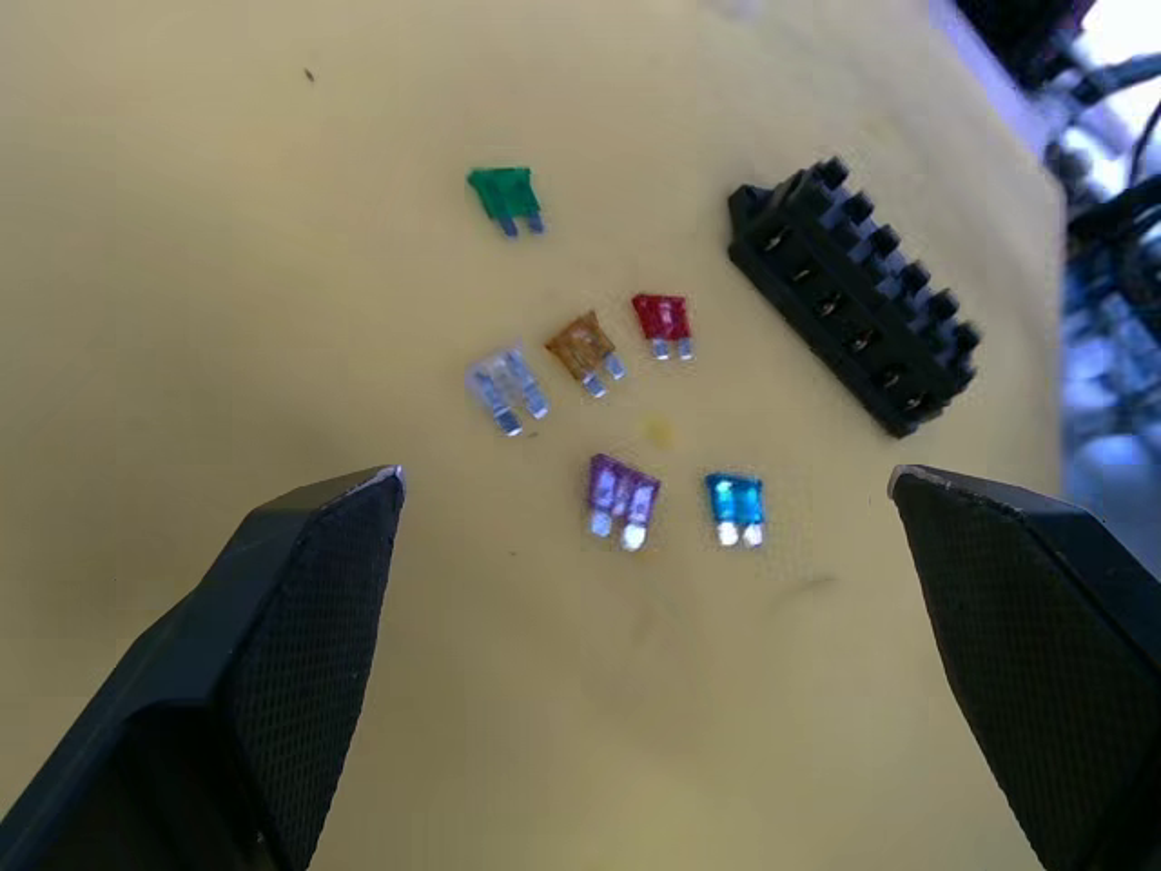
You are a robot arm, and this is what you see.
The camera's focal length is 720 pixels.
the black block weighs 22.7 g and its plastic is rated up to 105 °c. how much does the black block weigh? 22.7 g
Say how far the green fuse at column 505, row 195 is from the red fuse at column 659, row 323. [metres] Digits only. 0.055
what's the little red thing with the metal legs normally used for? protecting an electrical circuit
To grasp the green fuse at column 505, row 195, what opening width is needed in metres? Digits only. 0.015
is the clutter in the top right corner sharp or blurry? blurry
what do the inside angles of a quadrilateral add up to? they add up to 360 degrees.
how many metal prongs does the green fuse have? two prongs
